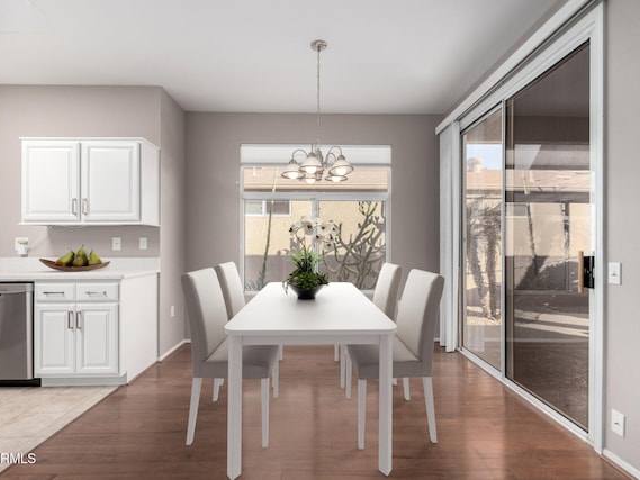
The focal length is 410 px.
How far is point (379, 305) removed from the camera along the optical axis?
332cm

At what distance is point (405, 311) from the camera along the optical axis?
8.94ft

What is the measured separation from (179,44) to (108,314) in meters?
2.20

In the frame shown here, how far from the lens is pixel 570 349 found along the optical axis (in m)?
2.57

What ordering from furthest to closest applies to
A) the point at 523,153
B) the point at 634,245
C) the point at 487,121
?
the point at 487,121
the point at 523,153
the point at 634,245

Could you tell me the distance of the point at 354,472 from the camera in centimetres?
206

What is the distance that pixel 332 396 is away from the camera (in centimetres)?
309

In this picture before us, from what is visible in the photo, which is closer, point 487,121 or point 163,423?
point 163,423

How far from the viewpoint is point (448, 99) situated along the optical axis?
4451 millimetres

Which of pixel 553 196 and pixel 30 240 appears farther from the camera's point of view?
pixel 30 240

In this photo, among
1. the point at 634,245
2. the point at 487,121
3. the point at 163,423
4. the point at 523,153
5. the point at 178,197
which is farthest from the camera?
the point at 178,197

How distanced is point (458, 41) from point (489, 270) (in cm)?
195

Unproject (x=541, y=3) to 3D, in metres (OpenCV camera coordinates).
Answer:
(1.43, -1.52, 2.69)

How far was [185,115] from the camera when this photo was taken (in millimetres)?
4837

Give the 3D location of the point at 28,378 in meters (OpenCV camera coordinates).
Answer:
(-2.31, 1.10, 3.27)

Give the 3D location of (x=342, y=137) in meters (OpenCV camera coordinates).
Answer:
(0.27, -1.21, 4.90)

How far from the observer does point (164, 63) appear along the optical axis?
3.56m

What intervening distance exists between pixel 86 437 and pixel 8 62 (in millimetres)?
3194

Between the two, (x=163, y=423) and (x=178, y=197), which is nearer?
(x=163, y=423)

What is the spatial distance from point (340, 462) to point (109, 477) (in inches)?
45.2

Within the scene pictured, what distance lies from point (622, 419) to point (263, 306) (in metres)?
1.97

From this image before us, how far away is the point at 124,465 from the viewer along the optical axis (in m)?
2.14

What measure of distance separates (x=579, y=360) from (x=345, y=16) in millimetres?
2647
